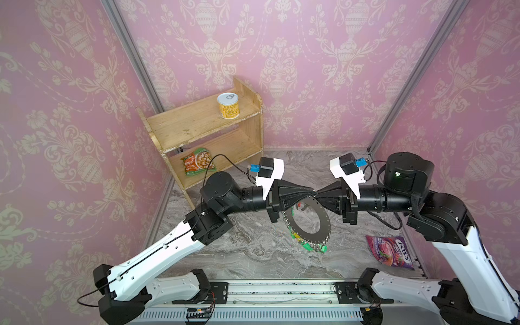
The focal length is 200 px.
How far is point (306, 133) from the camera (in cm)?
118.5
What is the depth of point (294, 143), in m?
1.239
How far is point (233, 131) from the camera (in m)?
1.030
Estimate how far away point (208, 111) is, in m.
0.766
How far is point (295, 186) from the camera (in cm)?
44.1
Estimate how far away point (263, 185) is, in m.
0.450
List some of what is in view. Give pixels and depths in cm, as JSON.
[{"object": "yellow tin can", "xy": [228, 103], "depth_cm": 70.4}]
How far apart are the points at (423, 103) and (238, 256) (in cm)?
104.0
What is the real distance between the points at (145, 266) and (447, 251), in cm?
57.6
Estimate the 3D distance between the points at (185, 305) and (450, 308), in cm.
77.6
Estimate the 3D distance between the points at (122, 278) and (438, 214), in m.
0.590
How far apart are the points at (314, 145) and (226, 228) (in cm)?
94.2
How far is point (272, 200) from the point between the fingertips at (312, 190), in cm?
9.6
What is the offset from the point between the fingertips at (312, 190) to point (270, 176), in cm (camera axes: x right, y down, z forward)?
-9.4, -3.3, -5.8
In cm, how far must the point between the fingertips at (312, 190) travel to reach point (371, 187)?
12.3
